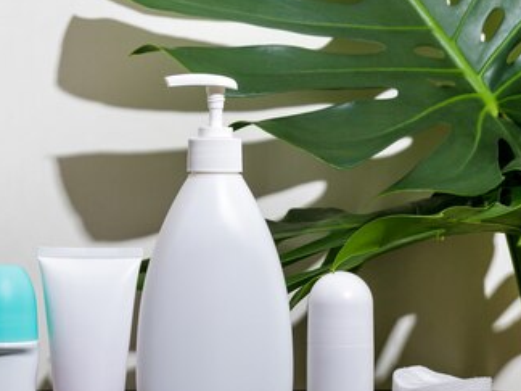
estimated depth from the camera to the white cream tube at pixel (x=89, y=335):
1118 mm.
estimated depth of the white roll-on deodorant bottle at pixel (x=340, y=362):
1114 mm.
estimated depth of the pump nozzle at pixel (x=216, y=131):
1129 mm.
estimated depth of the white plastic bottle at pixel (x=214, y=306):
1104 mm.
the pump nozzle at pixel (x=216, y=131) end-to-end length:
58 mm.
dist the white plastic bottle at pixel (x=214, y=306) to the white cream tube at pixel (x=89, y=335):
76 mm.
